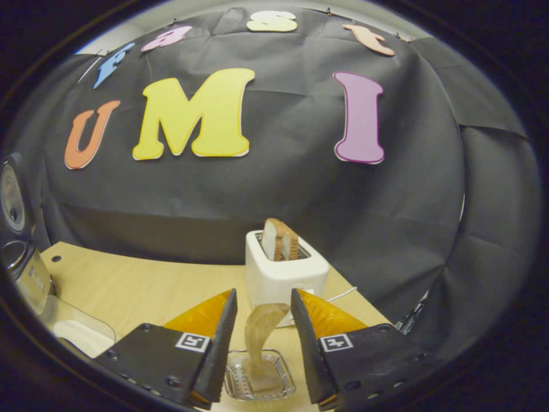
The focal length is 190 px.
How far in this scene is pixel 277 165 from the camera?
0.448 metres

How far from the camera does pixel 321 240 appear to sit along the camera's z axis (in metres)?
0.546

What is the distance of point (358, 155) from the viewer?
1.423 ft

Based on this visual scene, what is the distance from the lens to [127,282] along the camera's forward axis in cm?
35.3

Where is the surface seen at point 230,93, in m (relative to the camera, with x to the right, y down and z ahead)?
(-0.107, -0.345, 0.411)

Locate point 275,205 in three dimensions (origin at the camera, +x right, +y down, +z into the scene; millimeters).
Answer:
(4, -3, 480)

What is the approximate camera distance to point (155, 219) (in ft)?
1.518

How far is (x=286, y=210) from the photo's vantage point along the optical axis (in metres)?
0.488

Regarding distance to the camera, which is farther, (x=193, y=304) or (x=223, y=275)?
(x=223, y=275)

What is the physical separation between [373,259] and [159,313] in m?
0.637

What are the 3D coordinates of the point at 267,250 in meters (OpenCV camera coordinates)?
(-0.012, 0.100, 0.365)

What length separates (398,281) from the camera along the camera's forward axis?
51.9cm

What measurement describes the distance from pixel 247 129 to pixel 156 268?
51.9 cm

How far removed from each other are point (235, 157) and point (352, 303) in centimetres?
51.4

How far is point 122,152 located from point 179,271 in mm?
461

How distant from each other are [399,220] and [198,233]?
2.012ft

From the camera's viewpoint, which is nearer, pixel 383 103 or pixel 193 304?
pixel 193 304

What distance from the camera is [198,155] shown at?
439mm

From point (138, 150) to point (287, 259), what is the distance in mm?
529

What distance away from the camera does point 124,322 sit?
8.33 inches

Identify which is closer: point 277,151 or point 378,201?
point 277,151
